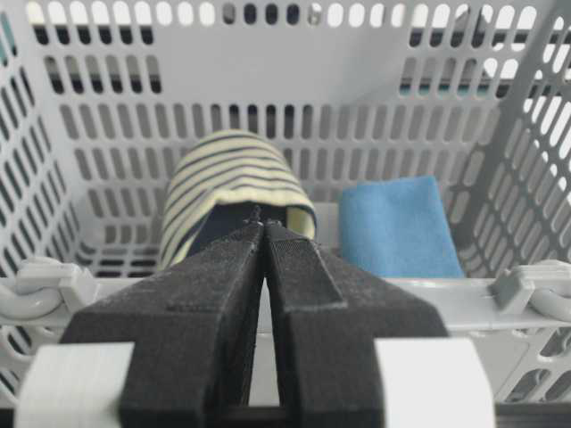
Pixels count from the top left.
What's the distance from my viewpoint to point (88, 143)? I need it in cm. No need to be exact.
52 cm.
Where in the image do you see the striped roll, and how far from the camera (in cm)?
(227, 184), 42 cm
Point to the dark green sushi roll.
This image doesn't seem to have a dark green sushi roll in it.
